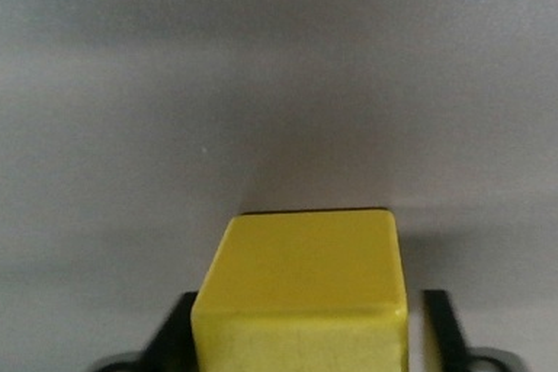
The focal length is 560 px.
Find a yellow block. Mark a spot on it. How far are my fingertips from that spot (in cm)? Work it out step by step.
Where the fingertips would meet: pixel (315, 316), depth ≈ 16.4 cm
Yellow block: pixel (298, 313), depth ≈ 12.3 cm
Ahead = object depth - fingertip depth = 12.3 - 16.4 = -4.1 cm
Right of the fingertips ≈ -0.1 cm
Down from the fingertips ≈ -1.5 cm
Straight-line distance = sqrt(ahead^2 + right^2 + down^2) = sqrt((-4.1)^2 + (-0.1)^2 + (-1.5)^2) = 4.4 cm
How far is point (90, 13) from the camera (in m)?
0.15
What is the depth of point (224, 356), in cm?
12.5
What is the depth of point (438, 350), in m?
0.13
